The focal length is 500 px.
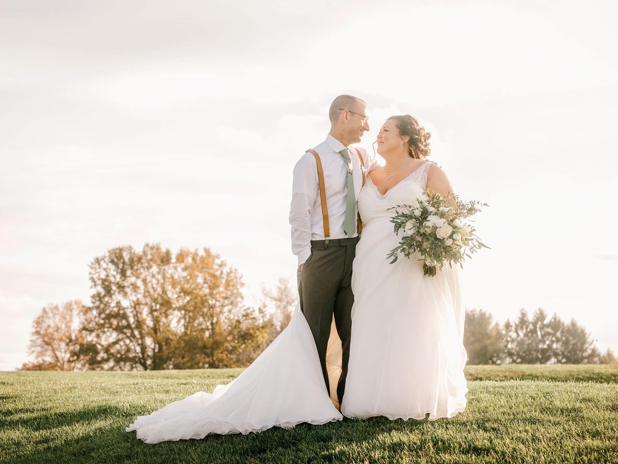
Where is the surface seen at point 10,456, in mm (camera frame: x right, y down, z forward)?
(-2979, 2234, 5087)

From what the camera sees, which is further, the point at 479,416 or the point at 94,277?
the point at 94,277

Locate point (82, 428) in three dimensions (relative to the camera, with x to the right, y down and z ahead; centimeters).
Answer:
(-255, 221, 573)

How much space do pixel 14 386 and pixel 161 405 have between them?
414 cm

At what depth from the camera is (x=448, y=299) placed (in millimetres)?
5185

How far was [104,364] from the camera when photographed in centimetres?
2753

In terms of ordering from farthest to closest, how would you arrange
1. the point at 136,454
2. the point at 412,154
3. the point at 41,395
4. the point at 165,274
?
the point at 165,274, the point at 41,395, the point at 412,154, the point at 136,454

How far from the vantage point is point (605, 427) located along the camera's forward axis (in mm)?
4301

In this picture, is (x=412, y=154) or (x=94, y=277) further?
(x=94, y=277)

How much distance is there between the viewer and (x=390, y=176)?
17.9 feet

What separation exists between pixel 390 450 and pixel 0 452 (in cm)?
404

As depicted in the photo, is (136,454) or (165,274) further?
(165,274)

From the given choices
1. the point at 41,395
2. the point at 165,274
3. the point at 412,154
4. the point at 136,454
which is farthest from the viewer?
the point at 165,274

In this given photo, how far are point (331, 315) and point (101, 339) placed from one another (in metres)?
25.9

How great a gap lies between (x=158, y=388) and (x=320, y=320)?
4.66 m

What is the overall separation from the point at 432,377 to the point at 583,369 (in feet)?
30.7

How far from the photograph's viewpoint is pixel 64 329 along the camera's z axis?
32.1 m

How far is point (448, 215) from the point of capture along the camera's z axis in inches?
184

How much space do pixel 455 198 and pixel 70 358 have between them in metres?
29.0

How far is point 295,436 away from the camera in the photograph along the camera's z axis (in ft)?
14.7

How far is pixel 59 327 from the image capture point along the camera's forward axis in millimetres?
32023

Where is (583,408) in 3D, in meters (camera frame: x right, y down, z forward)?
(2.75, 1.76, 4.95)

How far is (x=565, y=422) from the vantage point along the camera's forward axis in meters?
4.49
